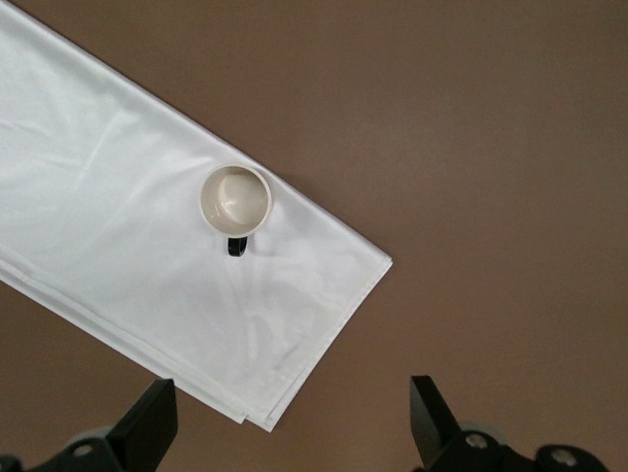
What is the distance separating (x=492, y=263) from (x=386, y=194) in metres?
0.194

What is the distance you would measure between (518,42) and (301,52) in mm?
310

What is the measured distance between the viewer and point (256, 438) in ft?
2.098

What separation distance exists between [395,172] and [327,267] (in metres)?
0.173

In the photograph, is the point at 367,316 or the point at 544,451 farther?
the point at 367,316

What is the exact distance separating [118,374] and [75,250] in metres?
0.204

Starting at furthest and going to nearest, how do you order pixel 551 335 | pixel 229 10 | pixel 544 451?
1. pixel 551 335
2. pixel 229 10
3. pixel 544 451

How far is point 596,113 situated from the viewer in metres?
0.568

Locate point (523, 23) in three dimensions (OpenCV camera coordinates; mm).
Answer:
(297, -302, 556)

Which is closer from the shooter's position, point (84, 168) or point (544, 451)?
point (544, 451)

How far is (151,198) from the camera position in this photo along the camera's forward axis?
0.594 meters

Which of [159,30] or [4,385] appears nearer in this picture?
[159,30]

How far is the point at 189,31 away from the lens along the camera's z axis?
0.567 meters

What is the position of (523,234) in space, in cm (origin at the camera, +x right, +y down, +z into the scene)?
(31.6, -0.2, 59.2)

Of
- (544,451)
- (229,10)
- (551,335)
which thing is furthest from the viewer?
(551,335)

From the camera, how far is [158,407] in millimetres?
132

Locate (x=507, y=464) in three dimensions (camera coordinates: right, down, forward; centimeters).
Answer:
(4.9, 5.7, 9.8)

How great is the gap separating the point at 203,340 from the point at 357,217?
30.3 centimetres

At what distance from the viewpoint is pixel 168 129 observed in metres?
0.580

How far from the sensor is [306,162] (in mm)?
585

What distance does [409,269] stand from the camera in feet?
1.974

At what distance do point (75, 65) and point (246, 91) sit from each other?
24.7 centimetres

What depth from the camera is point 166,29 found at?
56.7 cm
